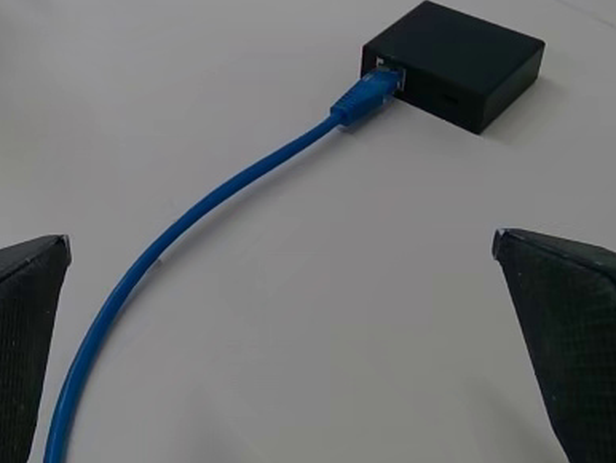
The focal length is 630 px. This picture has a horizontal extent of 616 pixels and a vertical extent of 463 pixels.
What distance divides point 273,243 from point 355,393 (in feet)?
0.188

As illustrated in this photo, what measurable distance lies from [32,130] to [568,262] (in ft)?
0.712

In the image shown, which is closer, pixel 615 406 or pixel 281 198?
pixel 615 406

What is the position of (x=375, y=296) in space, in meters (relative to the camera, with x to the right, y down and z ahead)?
(0.019, 0.019, 0.189)

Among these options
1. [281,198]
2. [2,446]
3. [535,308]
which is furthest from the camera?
[281,198]

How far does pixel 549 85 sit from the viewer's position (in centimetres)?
25.5

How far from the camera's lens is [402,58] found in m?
0.240

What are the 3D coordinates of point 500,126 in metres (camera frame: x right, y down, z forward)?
(0.069, -0.039, 0.239)

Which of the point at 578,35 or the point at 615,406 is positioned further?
the point at 578,35

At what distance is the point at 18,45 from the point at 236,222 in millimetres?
163

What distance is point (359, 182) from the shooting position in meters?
0.220

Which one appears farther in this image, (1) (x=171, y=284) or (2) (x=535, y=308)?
(1) (x=171, y=284)

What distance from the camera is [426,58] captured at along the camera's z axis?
0.239m

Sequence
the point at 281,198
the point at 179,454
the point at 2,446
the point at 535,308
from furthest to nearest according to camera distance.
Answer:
the point at 281,198, the point at 179,454, the point at 535,308, the point at 2,446

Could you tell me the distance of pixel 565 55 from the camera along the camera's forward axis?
0.268 metres

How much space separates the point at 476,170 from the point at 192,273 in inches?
4.11

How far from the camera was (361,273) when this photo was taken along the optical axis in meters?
0.195

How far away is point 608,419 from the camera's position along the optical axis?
0.080 m

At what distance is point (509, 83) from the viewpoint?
0.773ft

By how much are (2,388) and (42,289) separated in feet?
0.063

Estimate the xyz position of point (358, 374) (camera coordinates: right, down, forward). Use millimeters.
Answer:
(13, 37, 170)

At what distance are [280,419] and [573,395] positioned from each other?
0.089 metres

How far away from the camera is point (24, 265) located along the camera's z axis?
3.14 inches
